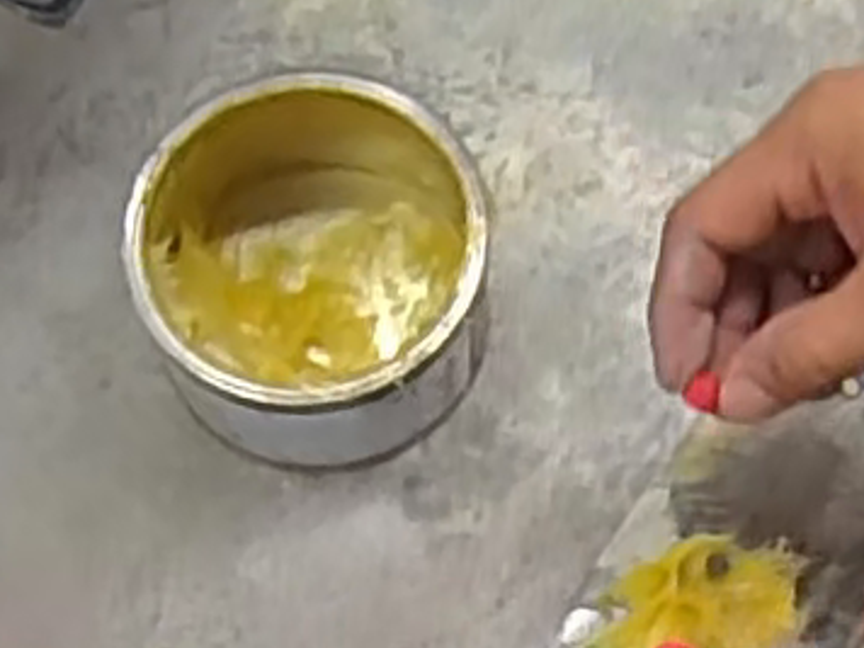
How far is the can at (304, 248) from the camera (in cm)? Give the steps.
Endpoints: (312, 70), (309, 473)
Physical size ≈ 13.3 cm
Size in the image = √((312 − 309)² + (473 − 70)²) = 403 px
Focal length ≈ 1600 px
Depth = focal length × physical size ÷ size in the image = 1600 × 13.3 ÷ 403 = 52.8 cm
